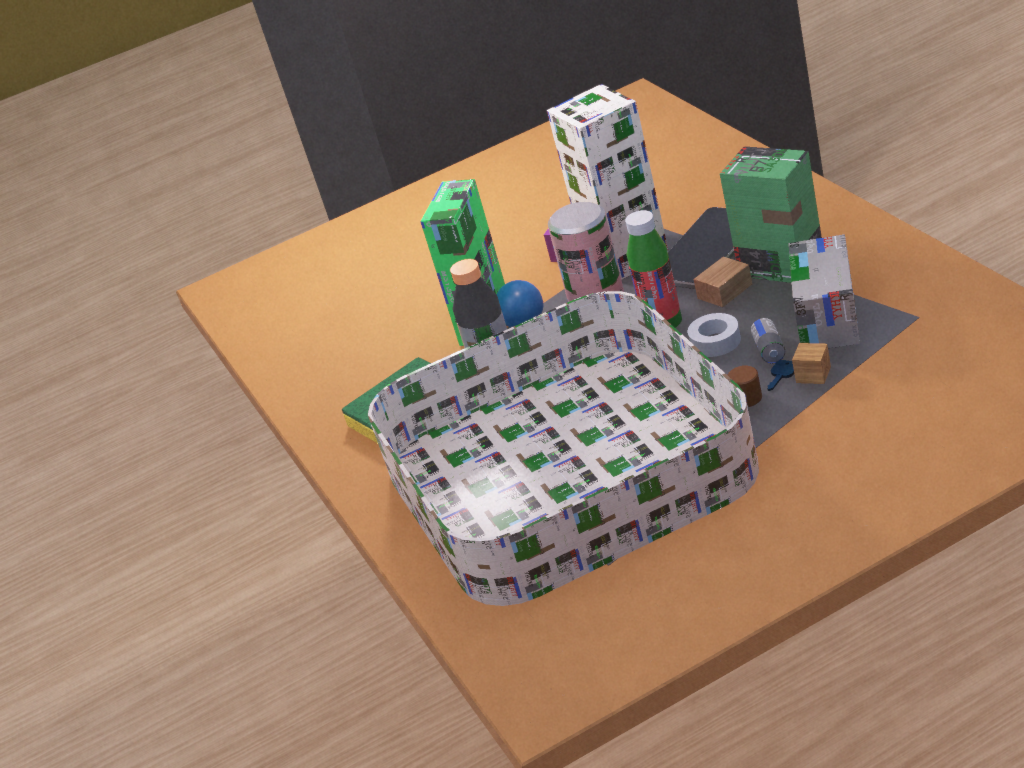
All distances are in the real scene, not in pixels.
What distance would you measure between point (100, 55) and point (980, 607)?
3513 millimetres

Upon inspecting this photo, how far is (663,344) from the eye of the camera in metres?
1.723

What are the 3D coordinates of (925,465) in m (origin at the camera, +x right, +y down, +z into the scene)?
(0.389, 0.077, 1.538)

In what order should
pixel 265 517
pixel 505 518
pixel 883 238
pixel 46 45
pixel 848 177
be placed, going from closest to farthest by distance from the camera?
pixel 505 518
pixel 883 238
pixel 265 517
pixel 848 177
pixel 46 45

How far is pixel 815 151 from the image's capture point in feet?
10.258

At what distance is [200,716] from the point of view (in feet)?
8.214

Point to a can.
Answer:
(584,250)

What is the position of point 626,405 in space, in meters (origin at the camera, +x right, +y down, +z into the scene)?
(0.121, 0.023, 1.723)

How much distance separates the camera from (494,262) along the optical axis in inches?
74.99

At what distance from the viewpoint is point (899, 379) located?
5.423ft

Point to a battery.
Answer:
[768,340]

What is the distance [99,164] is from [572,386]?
2.855 metres

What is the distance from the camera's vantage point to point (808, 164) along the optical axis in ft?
5.900

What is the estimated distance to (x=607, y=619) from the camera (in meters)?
1.473

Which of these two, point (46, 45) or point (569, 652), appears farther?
point (46, 45)

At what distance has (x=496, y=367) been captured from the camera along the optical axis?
176.4 cm

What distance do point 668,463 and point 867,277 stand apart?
44.1cm

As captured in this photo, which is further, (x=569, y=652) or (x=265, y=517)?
(x=265, y=517)

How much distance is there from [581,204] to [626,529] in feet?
1.547
